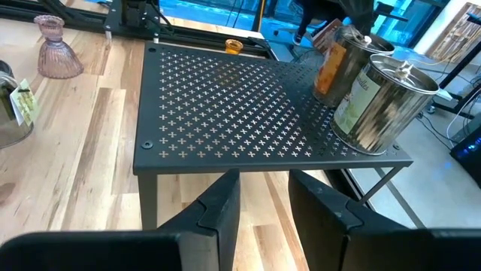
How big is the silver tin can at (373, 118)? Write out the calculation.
True size: about 8.8 cm
Edges: (354, 148), (400, 79)
Apparent size = sqrt((400 - 354)^2 + (148 - 79)^2) = 83 px
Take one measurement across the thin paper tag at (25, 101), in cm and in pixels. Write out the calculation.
True size: about 2.9 cm
Edges: (13, 106), (35, 99)
Apparent size = sqrt((35 - 13)^2 + (106 - 99)^2) = 23 px
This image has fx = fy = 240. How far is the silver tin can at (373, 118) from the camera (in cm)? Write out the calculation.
Distance from the camera = focal length * true size / apparent size = 240 * 8.8 / 83 = 25.4 cm
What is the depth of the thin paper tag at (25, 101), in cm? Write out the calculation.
Distance from the camera = focal length * true size / apparent size = 240 * 2.9 / 23 = 30.3 cm
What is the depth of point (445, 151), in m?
2.357
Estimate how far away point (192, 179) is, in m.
0.361
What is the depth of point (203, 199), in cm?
7.3
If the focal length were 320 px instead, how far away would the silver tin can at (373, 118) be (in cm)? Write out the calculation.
Distance from the camera = focal length * true size / apparent size = 320 * 8.8 / 83 = 33.9 cm
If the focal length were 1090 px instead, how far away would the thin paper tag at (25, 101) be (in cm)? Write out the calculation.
Distance from the camera = focal length * true size / apparent size = 1090 * 2.9 / 23 = 137.4 cm
